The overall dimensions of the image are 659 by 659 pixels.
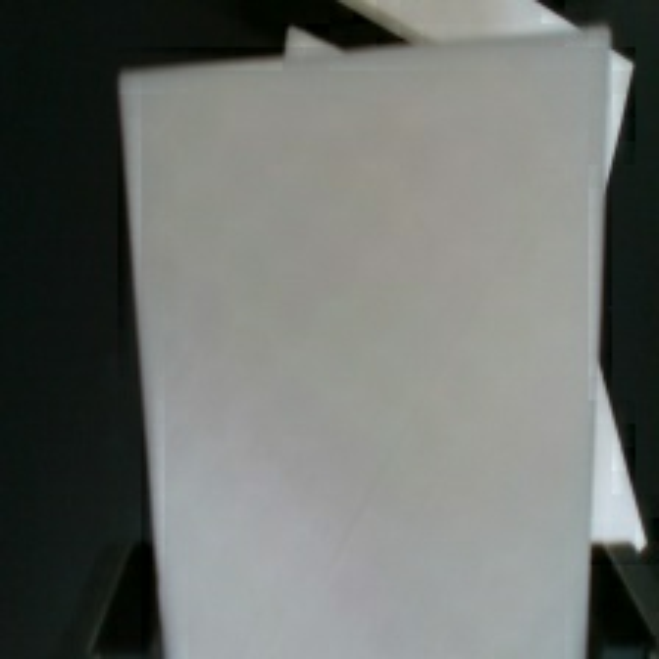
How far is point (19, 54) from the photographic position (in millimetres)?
208

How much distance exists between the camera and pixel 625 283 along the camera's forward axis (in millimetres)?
233

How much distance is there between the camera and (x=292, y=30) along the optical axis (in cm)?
21.0

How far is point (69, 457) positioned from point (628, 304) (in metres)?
0.287

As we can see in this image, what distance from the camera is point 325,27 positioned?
211 millimetres

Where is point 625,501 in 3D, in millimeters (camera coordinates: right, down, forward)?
(156, 54, 250)

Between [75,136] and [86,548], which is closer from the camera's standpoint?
[75,136]

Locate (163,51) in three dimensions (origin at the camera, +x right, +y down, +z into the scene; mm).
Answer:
(-77, -69, 210)

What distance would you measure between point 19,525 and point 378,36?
0.230 metres

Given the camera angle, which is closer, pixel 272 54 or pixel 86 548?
pixel 272 54

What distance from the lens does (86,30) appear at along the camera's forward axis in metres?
0.208

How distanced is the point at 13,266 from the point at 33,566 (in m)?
0.092

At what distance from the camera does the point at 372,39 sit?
212 mm

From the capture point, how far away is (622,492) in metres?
0.249

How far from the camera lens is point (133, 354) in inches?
9.10

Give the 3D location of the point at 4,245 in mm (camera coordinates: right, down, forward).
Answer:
(-157, -21, 221)

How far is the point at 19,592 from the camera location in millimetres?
249

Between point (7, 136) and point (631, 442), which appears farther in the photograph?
point (631, 442)

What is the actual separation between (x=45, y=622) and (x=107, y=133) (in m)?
0.154

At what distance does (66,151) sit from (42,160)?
0.037ft

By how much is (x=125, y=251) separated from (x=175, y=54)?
0.058 meters
